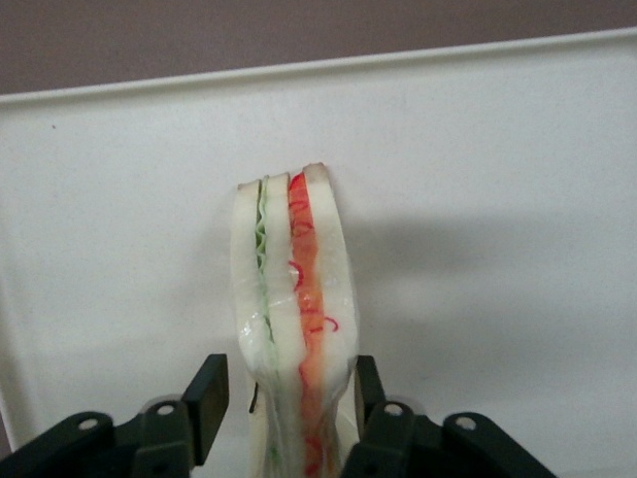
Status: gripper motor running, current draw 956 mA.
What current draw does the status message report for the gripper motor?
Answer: 956 mA
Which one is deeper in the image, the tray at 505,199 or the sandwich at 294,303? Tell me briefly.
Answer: The tray, by depth.
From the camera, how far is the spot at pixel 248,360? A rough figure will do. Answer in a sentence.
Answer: That's 15 centimetres.
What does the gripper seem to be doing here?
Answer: Picking up or placing a sandwich
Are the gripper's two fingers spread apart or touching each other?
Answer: The two fingers are spread apart.
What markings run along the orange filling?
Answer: Thin, wavy red lines
